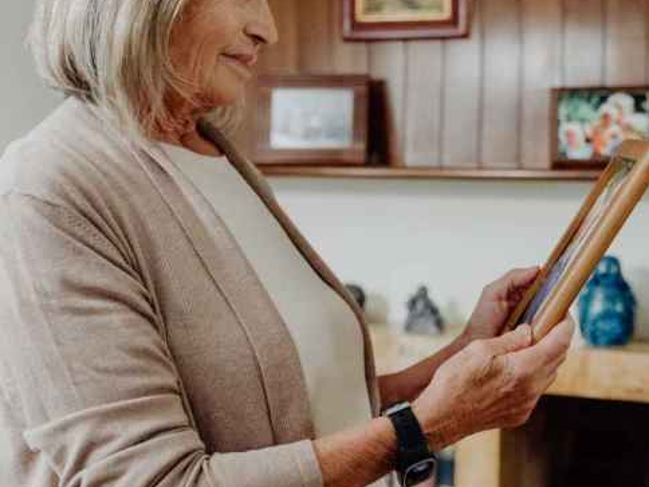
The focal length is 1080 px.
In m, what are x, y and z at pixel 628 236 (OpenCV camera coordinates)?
(0.70, -0.02, 2.48)

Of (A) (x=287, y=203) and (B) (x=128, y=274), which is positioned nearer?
(B) (x=128, y=274)

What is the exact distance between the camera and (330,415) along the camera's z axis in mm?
1106

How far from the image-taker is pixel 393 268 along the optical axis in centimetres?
274

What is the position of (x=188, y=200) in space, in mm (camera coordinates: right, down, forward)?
(-134, -42, 1065)

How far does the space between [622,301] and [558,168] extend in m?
0.34

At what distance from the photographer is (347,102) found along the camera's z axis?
2.69 meters

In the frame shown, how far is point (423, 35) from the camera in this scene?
2634 mm

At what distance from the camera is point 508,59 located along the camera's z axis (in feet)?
8.42

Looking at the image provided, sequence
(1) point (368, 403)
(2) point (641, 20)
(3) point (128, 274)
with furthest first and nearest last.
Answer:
(2) point (641, 20) > (1) point (368, 403) > (3) point (128, 274)

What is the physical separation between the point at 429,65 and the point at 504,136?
0.86ft

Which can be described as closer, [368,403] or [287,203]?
[368,403]

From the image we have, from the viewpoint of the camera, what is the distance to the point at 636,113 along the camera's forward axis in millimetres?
2395

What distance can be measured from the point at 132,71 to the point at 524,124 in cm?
167

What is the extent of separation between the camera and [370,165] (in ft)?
8.81

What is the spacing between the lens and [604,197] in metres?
1.19

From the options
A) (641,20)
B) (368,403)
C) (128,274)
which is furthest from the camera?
(641,20)

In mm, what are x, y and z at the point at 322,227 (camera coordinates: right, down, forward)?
(-5, -42, 2816)

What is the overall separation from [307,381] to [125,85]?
1.10ft

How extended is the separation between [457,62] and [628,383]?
877 mm

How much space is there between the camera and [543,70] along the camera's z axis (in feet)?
8.31

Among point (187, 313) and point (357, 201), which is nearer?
point (187, 313)

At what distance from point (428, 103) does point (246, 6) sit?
159 centimetres
